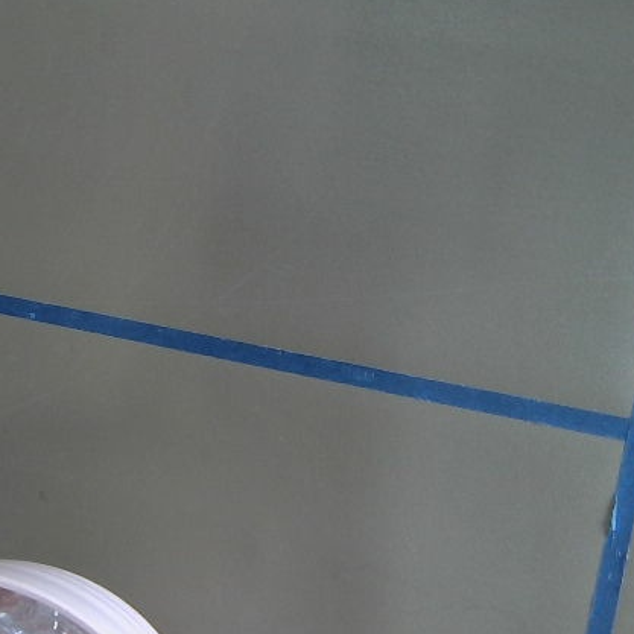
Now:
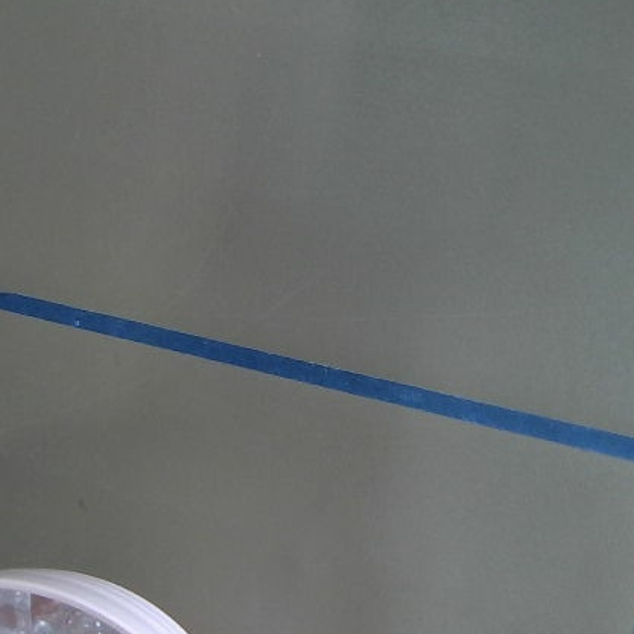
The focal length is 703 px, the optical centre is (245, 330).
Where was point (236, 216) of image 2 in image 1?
[186, 203]
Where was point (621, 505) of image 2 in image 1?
[574, 477]
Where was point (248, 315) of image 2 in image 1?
[201, 301]
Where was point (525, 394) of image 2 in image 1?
[476, 370]
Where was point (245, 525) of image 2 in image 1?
[204, 511]
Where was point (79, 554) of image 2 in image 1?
[42, 546]
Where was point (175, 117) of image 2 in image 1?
[123, 107]
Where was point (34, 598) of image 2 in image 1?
out of view
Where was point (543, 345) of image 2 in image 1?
[492, 321]
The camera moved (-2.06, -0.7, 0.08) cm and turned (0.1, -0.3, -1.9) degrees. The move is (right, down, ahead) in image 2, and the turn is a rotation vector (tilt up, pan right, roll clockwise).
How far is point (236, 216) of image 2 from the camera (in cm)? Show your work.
Same point in image 1: (186, 203)
Lens distortion: small
Without the rotation = (186, 203) rotated by (-0.1, 0.3, 1.9) degrees = (194, 202)
Parallax in x = 194 - 236 = -42 px
Pixels from centre = 194 - 245 = -51 px
Depth = (focal length * move right - pixels from centre * move ahead) / parallax = (703 * (-2.06) - (-51) * 0.08) / (-42) = (-1448.18 - (-4.08)) / (-42) = -1444.1 / (-42) = 34.4 cm
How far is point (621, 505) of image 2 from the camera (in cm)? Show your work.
Same point in image 1: (574, 477)
Lens distortion: small
Without the rotation = (574, 477) rotated by (-0.1, 0.3, 1.9) degrees = (574, 490)
Parallax in x = 574 - 621 = -47 px
Pixels from centre = 574 - 245 = 329 px
Depth = (focal length * move right - pixels from centre * move ahead) / parallax = (703 * (-2.06) - 329 * 0.08) / (-47) = (-1448.18 - 26.32) / (-47) = -1474.5 / (-47) = 31.4 cm
